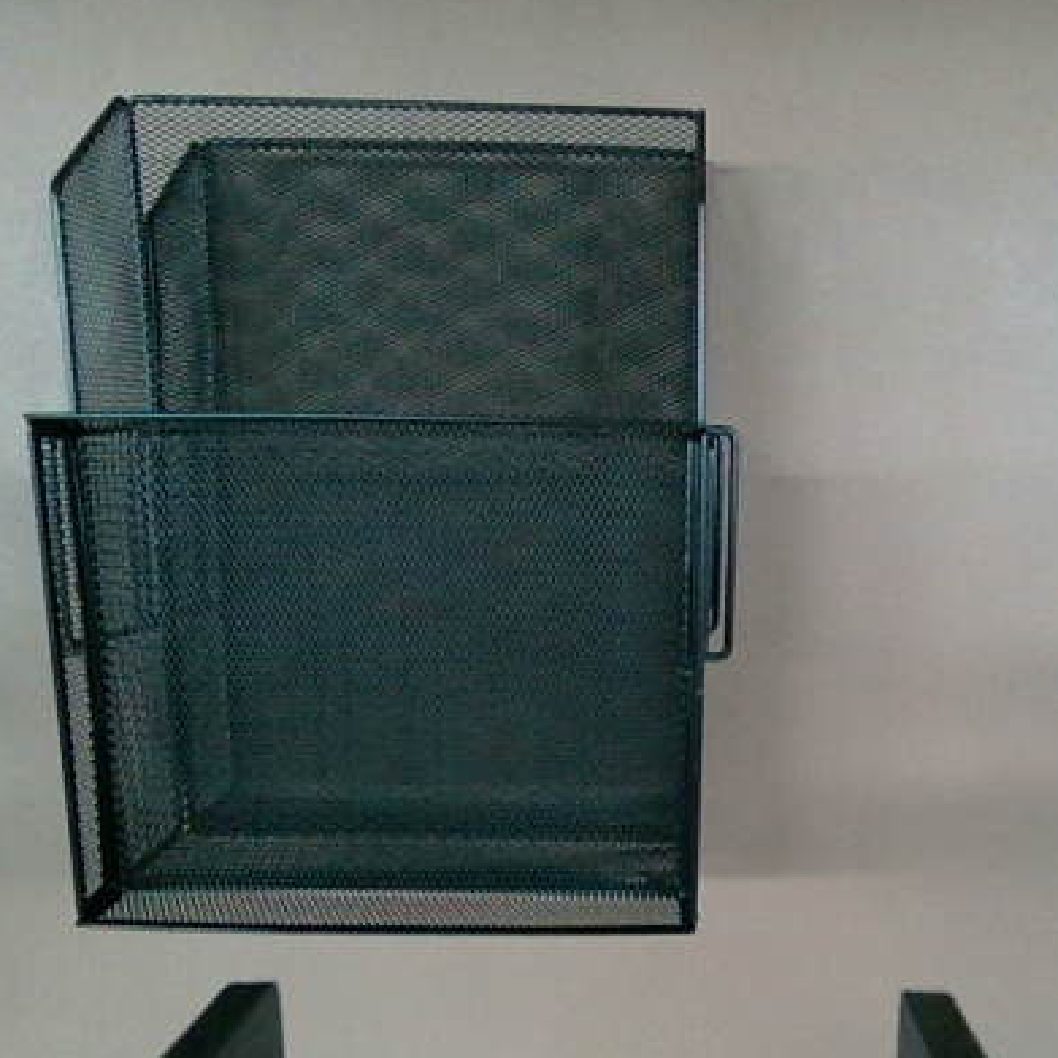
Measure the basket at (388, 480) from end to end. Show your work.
Physical span: about 35.9 cm
Opposite edges: (377, 925), (387, 103)
Apparent span = sqrt((387 - 377)^2 + (925 - 103)^2) = 822 px
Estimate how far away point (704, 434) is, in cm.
39.2
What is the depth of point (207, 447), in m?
0.51
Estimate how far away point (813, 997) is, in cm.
58.7
